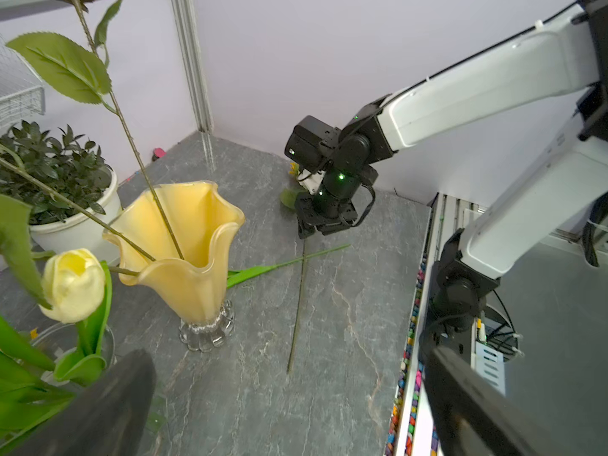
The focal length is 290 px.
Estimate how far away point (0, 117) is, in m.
0.387
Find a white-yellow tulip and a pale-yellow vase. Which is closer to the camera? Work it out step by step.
White-yellow tulip: pixel (72, 273), depth ~ 16.2 cm
Pale-yellow vase: pixel (188, 282), depth ~ 30.9 cm
Depths: 16.2 < 30.9
Answer: white-yellow tulip
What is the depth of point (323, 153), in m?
0.385
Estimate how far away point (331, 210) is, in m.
0.441
